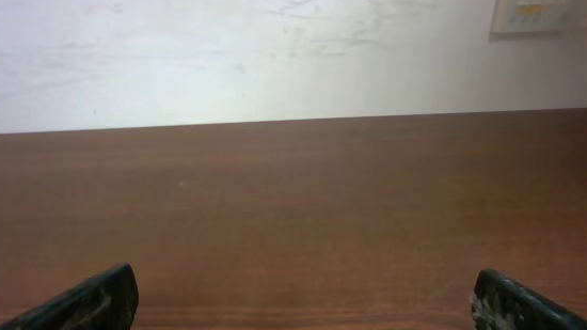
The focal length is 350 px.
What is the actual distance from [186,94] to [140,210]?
25.7cm

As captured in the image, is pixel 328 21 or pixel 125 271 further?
pixel 328 21

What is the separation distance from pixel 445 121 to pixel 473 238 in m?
0.303

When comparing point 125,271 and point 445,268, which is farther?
point 445,268

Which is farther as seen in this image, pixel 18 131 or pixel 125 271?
pixel 18 131

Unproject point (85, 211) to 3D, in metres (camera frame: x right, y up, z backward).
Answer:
(-0.248, -0.056, -0.423)

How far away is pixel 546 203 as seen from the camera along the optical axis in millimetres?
387

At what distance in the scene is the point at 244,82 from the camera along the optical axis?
1.953ft

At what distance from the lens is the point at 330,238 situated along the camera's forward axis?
35.9 cm

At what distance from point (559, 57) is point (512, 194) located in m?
0.336

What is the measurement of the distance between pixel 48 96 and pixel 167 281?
47.3 cm

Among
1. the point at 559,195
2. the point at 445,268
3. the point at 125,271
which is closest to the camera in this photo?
the point at 125,271

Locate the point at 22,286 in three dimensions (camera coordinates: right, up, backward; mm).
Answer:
(-248, -112, -327)

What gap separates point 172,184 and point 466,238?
1.182ft

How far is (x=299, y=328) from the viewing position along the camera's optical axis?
0.894 ft

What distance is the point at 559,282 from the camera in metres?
0.292

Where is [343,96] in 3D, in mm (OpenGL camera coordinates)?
(88, 120, -607)

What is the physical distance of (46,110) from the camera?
2.036 feet

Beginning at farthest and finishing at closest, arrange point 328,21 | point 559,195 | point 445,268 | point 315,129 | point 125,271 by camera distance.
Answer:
point 315,129 → point 328,21 → point 559,195 → point 445,268 → point 125,271

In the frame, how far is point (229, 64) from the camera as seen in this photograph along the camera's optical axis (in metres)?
0.579

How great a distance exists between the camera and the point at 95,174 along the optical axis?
0.498 m

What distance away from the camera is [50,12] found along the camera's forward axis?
21.22 inches

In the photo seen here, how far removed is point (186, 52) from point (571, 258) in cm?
57.4
